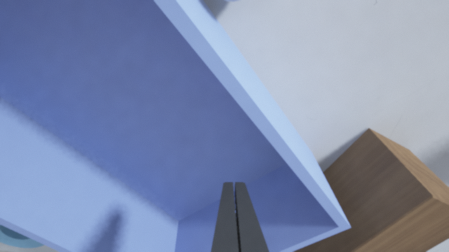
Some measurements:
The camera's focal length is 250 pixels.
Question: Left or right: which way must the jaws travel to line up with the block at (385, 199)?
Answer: Right

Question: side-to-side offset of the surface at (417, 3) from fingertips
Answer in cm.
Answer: 13.0 centimetres right

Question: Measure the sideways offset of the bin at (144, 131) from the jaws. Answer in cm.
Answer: 7.4 centimetres left

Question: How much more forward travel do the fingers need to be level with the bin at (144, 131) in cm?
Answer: 8.8 centimetres

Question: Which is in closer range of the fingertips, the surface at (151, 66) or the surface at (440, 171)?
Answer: The surface at (151, 66)

